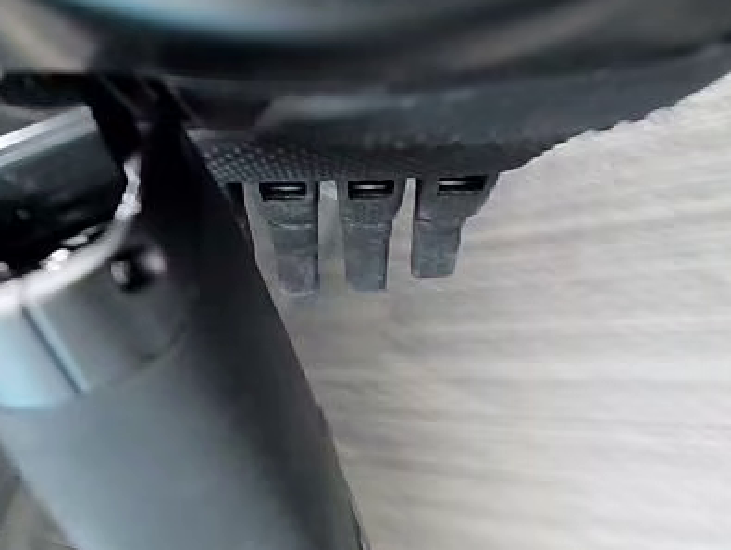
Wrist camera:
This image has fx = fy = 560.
The camera's distance to the spot at pixel (706, 387) is greater than its distance to the spot at pixel (406, 12) by 49.8 centimeters.
Along the camera's viewing axis, the spot at pixel (454, 80) is 5.0 centimeters out.
The distance from the camera to the spot at pixel (724, 160) minus the distance to the spot at pixel (280, 130) comes out to 50.7 centimeters.
Between the spot at pixel (487, 402) and the spot at pixel (374, 263), the more distant from the lens is the spot at pixel (487, 402).
